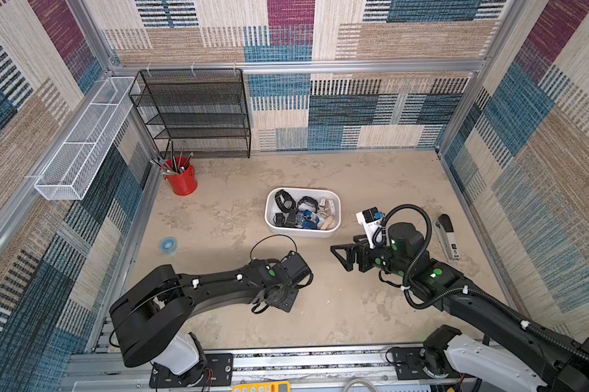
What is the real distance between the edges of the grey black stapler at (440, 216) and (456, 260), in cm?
14.4
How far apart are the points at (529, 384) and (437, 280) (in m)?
0.195
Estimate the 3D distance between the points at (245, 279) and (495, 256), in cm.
86.2
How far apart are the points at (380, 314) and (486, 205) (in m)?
0.531
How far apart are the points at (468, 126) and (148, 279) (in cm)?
114.0
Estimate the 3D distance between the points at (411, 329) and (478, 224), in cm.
48.4
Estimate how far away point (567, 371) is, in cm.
41.0
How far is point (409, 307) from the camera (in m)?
0.848
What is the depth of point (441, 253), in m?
0.949
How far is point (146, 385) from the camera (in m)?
0.733
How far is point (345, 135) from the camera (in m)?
1.223
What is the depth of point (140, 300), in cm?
46.0
